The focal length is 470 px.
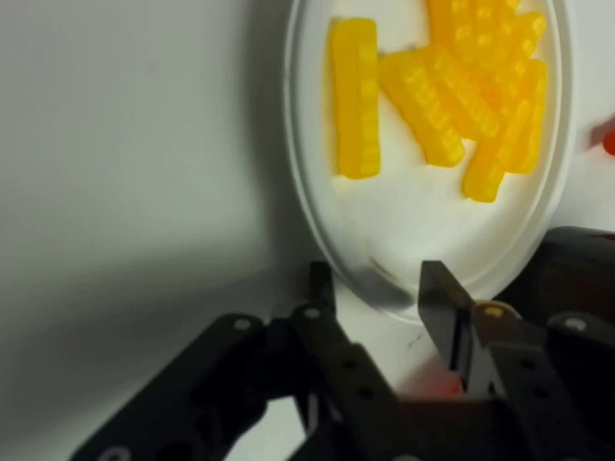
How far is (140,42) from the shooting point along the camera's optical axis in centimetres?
12.3

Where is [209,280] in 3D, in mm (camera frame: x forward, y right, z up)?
(148, -31, -16)

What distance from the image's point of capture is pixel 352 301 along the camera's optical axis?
190mm

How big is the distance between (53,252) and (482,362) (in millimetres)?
109

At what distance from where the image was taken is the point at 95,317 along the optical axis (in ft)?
0.420

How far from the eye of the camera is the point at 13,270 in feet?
0.372

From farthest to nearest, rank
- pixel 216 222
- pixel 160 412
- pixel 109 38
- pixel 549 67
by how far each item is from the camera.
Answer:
pixel 549 67
pixel 216 222
pixel 109 38
pixel 160 412

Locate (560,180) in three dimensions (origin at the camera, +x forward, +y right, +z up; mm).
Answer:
(242, 126, 25)

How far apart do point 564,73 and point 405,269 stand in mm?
130

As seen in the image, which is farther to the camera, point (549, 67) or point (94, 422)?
point (549, 67)

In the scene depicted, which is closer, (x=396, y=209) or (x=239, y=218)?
(x=239, y=218)

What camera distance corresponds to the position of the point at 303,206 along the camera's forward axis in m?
0.154

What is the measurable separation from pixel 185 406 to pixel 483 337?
72 mm

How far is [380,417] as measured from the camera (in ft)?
0.266

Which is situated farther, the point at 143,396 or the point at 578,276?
the point at 578,276

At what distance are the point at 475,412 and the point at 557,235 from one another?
0.193m

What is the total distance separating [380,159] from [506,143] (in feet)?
0.213

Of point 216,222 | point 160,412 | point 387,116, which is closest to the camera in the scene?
point 160,412

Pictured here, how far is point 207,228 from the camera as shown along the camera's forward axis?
0.476 feet

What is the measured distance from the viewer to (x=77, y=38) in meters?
0.114

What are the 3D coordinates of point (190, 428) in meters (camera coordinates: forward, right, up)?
(0.085, -0.021, -0.036)

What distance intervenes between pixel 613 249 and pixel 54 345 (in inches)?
9.42

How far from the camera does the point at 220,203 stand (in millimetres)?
146
